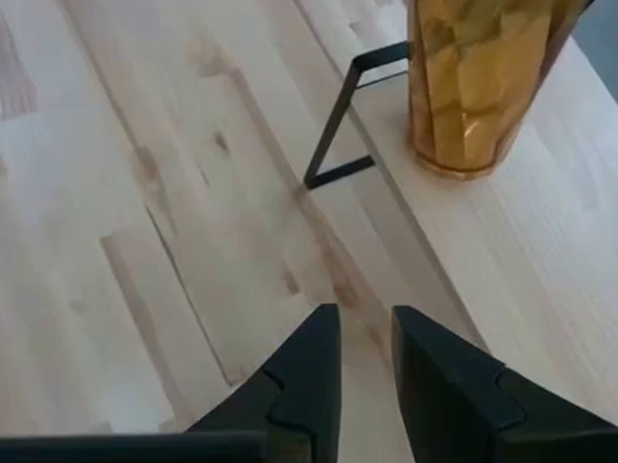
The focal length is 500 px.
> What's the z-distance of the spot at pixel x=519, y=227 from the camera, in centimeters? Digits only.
31.8
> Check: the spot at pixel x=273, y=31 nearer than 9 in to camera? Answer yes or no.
No.
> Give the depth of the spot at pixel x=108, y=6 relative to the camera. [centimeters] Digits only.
48.9
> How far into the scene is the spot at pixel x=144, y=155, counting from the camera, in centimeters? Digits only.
44.6
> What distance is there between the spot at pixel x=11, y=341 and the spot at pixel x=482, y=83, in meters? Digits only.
0.370
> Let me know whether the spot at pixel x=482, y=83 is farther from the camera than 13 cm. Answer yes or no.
Yes.
